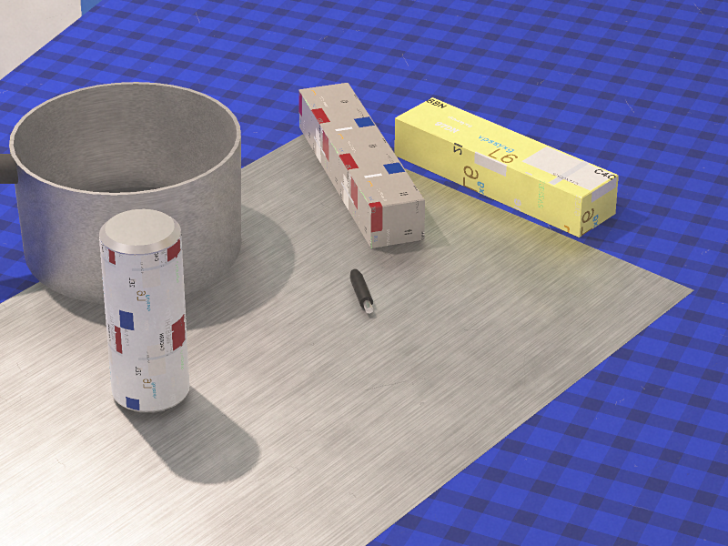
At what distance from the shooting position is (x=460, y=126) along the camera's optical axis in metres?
1.643

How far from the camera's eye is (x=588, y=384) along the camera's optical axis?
4.632 feet

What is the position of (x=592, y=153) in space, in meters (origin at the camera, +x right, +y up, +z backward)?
(0.188, 0.098, -1.681)

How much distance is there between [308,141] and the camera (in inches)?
66.55

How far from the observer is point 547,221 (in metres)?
1.587

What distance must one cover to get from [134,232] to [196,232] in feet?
0.524

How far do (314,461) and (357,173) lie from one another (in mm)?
314

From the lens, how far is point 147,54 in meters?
1.829

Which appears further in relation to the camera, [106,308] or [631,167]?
[631,167]

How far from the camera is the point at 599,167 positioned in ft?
5.213

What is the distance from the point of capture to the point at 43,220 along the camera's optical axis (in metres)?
1.475

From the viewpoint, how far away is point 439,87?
1.776m

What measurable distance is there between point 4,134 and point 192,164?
19.8 cm

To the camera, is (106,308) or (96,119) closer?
(106,308)

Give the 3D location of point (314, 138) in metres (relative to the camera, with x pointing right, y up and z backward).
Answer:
(-0.040, 0.110, -1.671)

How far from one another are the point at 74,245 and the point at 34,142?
0.120 m

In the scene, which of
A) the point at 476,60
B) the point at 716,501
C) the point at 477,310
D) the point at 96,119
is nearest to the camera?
the point at 716,501
